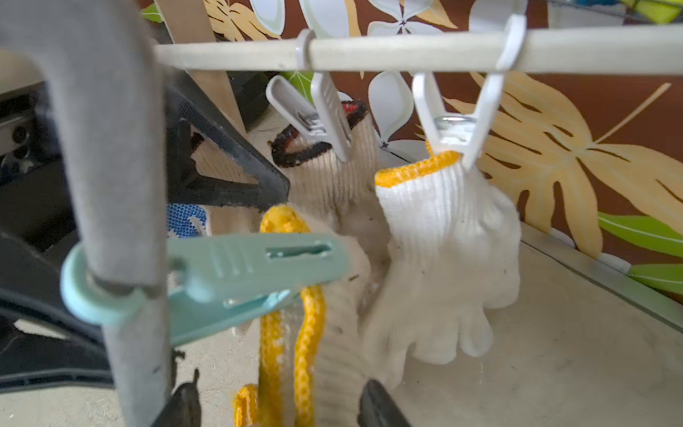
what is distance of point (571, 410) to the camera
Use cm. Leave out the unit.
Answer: 32.6
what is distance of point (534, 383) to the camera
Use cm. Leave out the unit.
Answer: 33.6
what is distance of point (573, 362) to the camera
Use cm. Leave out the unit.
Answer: 34.5
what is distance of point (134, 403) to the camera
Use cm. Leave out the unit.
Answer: 7.7
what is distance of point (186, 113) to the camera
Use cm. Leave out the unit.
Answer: 15.4
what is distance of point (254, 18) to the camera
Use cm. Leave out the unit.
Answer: 51.3
